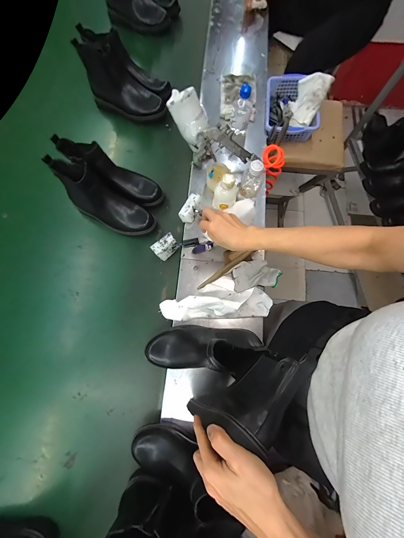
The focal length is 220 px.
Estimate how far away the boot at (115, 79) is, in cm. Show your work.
Endpoints: (71, 41), (159, 119)
Real size ≈ 39.2 cm
Apparent size = √((159 − 71)² + (119 − 41)²) = 118 px
Depth = focal length × real size ÷ apparent size = 220 × 39.2 ÷ 118 = 73.1 cm
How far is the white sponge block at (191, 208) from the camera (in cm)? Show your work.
Endpoints: (200, 195), (182, 222)
Real size ≈ 9.0 cm
Apparent size = √((200 − 182)² + (222 − 195)²) = 32 px
Depth = focal length × real size ÷ apparent size = 220 × 9.0 ÷ 32 = 61.9 cm
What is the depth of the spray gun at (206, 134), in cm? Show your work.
Endpoints: (175, 89), (243, 163)
Real size ≈ 28.9 cm
Apparent size = √((243 − 175)² + (163 − 89)²) = 100 px
Depth = focal length × real size ÷ apparent size = 220 × 28.9 ÷ 100 = 63.6 cm
